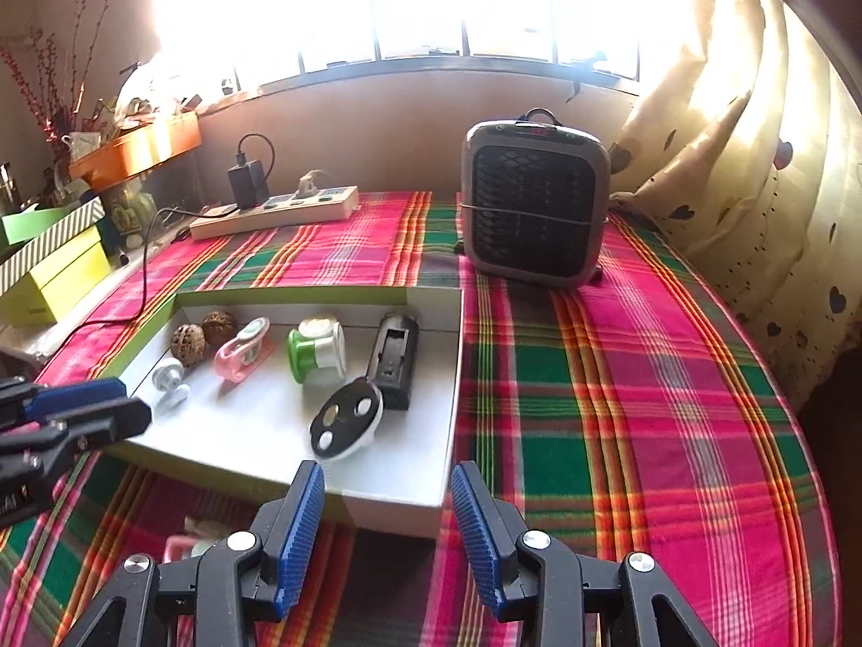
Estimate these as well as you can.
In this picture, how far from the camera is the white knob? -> 22.1 centimetres
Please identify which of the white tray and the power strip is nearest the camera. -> the white tray
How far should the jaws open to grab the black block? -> 2.5 centimetres
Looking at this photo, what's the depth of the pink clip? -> 22.4 centimetres
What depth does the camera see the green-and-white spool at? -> 20.8 centimetres
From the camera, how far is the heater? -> 23.2 centimetres
